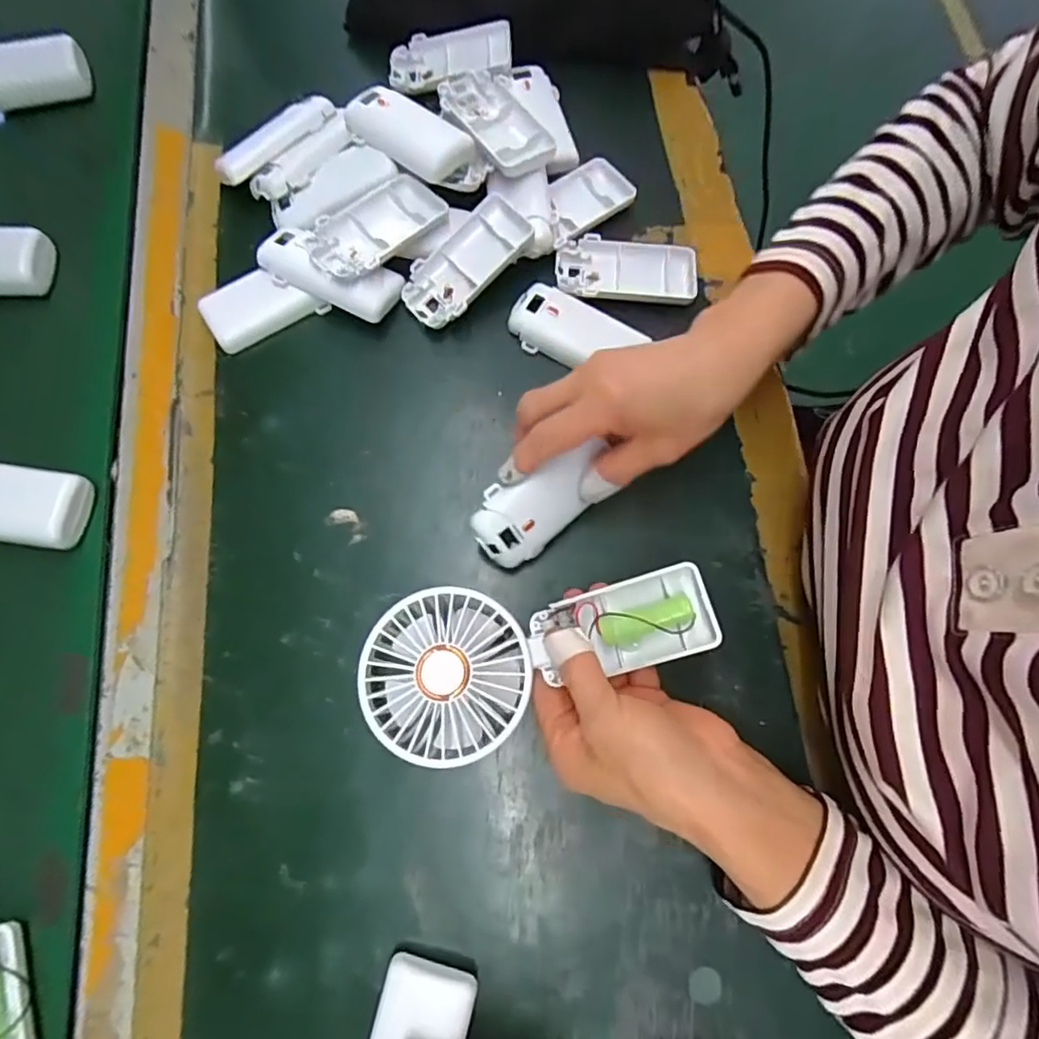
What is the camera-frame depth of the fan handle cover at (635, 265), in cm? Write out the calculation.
Edges: (555, 263), (697, 274)
Actual size across the view ≈ 9.8 cm
Size in pixels = sqrt((697 - 555)^2 + (274 - 263)^2) = 142 px
Focal length ≈ 590 px
Distance = focal length * actual size / size in pixels = 590 * 9.8 / 142 = 40.7 cm
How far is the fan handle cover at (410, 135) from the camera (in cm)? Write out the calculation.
Edges: (353, 99), (464, 169)
Actual size across the view ≈ 9.0 cm
Size in pixels = sqrt((464 - 353)^2 + (169 - 99)^2) = 131 px
Distance = focal length * actual size / size in pixels = 590 * 9.0 / 131 = 40.5 cm
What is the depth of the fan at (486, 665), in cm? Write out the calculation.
Edges: (365, 720), (696, 565)
Actual size across the view ≈ 18.9 cm
Size in pixels = sqrt((696 - 365)^2 + (720 - 565)^2) = 365 px
Distance = focal length * actual size / size in pixels = 590 * 18.9 / 365 = 30.6 cm
